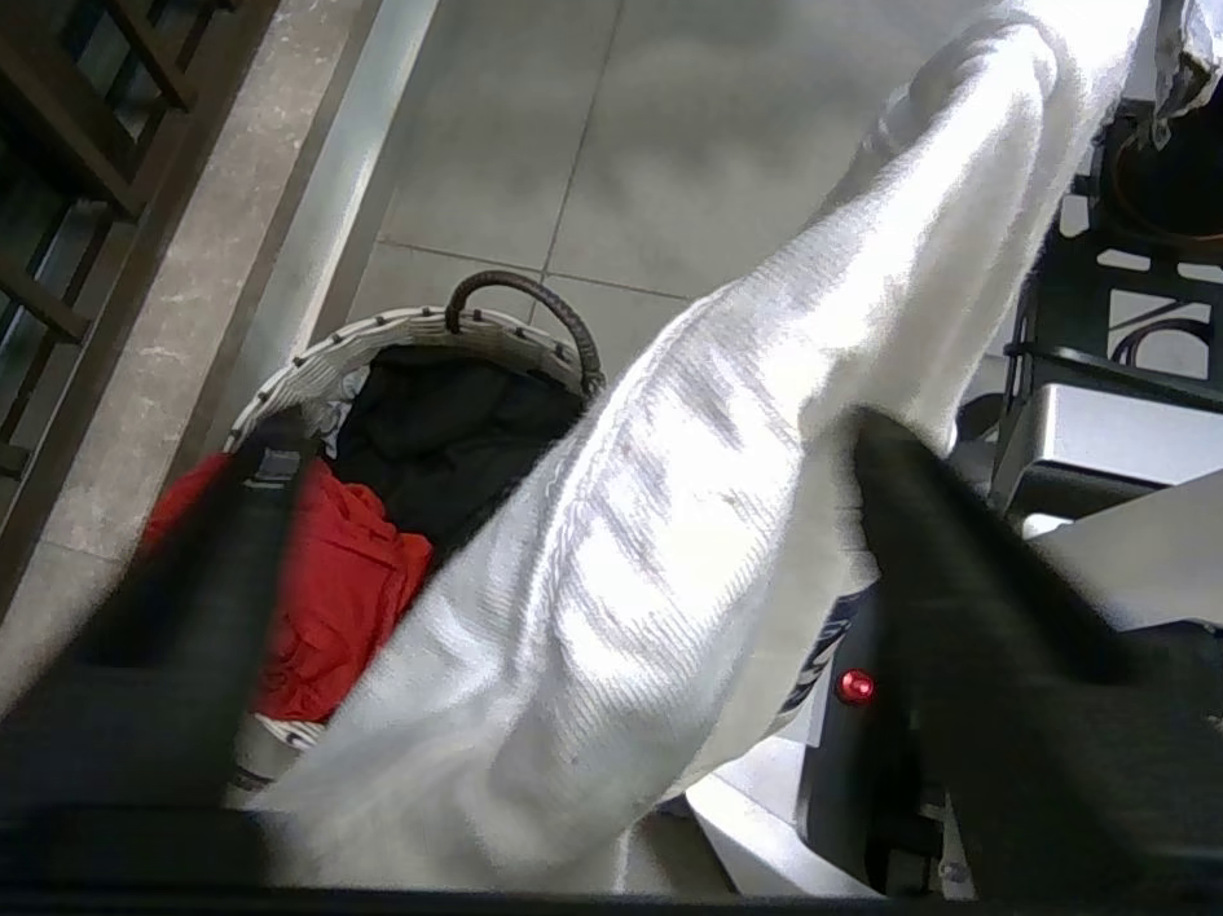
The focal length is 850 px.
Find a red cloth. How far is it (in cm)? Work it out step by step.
Pixel: (353, 571)
Opposite edges: (318, 721), (372, 494)
Size in the image = sqrt((372 - 318)^2 + (721 - 494)^2) = 233 px
Real size ≈ 18.0 cm
Distance from the camera = focal length * real size / size in the image = 850 * 18.0 / 233 = 65.7 cm
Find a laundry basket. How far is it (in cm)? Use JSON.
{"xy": [485, 331], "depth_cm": 70.7}
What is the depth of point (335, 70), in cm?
89.7
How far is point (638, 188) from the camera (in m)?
1.115
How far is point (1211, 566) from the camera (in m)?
0.332
